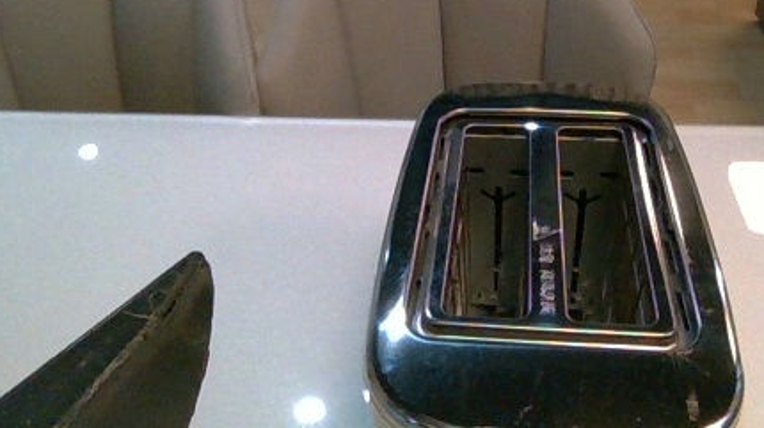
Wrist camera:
To point the jaws dead-on at the toaster near (551,313), how much should they move horizontally and vertically in the gripper frame? In inches, please. No need to be exact. Spell it out. -> Right one inch and down six inches.
